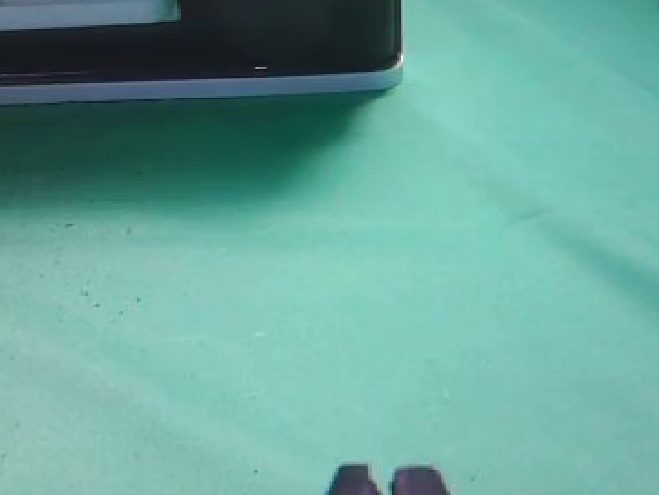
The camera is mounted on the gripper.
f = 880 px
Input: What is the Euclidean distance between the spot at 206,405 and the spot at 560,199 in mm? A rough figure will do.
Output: 190 mm.
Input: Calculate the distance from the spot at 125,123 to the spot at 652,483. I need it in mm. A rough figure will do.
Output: 332 mm.
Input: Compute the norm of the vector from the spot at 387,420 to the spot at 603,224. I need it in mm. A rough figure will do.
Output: 147 mm.
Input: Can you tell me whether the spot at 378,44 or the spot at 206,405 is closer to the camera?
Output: The spot at 206,405.
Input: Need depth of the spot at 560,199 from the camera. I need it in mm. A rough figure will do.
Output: 403 mm.
